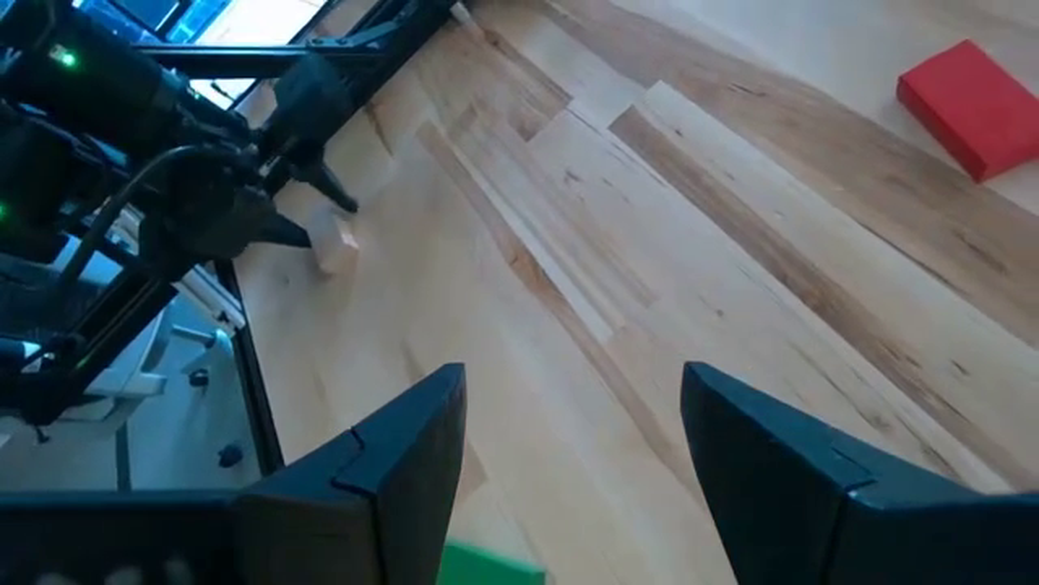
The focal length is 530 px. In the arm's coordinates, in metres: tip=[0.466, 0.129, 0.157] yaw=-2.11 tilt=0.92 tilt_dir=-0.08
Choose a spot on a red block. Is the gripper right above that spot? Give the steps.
Red block: at (961, 95)
Where the gripper would land: (737, 468)
Gap right in the image ≈ 0.122 m
Gap up in the image ≈ 0.151 m
Image right, in the arm's axes = (cos(yaw), sin(yaw)) = (cos(-2.11), sin(-2.11)) = (-0.513, -0.858)
Image up, in the arm's axes = (-sin(yaw), cos(yaw)) = (0.858, -0.513)
Move = gap right × image right + gap up × image up = 0.122 × (-0.513, -0.858) + 0.151 × (0.858, -0.513) = (0.067, -0.182) m
Target = tip + move = (0.466, 0.129) + (0.067, -0.182) = (0.533, -0.053) m
Length of the move = √(0.067² + (-0.182)²) = 0.194 m
Lined up (within 0.02 m)? 0.194 ≥ 0.02, so no
